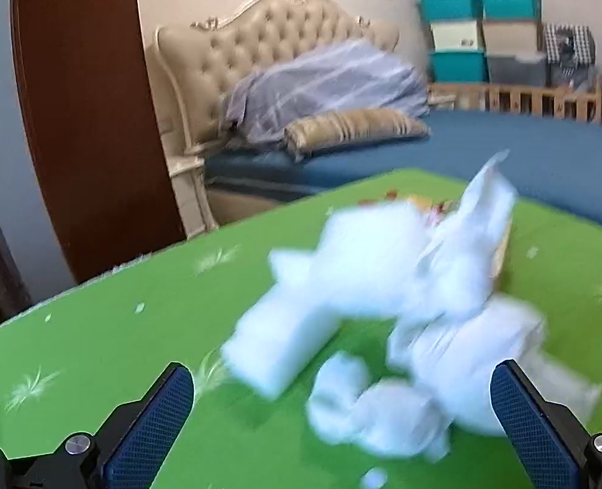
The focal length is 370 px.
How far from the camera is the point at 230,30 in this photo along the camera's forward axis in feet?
6.035

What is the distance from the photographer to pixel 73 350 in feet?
1.023

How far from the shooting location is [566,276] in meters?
0.277

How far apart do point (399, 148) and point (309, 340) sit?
1213 mm

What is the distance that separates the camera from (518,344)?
0.150 metres

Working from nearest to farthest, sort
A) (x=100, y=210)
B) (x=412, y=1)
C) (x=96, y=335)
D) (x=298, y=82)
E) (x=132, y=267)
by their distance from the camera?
(x=96, y=335), (x=132, y=267), (x=100, y=210), (x=298, y=82), (x=412, y=1)

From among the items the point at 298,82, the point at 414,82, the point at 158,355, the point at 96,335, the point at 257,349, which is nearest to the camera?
the point at 257,349

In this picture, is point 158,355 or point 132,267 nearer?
point 158,355

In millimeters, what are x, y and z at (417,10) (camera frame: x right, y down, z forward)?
(1066, -2337, 3010)

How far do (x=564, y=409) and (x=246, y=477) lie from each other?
0.561 feet

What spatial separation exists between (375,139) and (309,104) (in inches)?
19.14

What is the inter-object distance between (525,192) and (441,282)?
80.2cm

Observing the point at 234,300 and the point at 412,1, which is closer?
the point at 234,300

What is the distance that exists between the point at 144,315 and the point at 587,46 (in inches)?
132.71

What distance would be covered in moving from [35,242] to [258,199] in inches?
38.78

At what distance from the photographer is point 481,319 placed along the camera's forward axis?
0.172 metres

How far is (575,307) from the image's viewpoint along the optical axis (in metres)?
0.239

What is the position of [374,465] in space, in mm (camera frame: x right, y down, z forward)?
(37, 118, 170)

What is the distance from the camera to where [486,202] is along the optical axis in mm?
210

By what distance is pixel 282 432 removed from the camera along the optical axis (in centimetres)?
20.3

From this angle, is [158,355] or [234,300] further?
[234,300]

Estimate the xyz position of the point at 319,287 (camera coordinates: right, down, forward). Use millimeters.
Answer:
(12, 27, 233)

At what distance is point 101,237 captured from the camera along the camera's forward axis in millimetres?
675
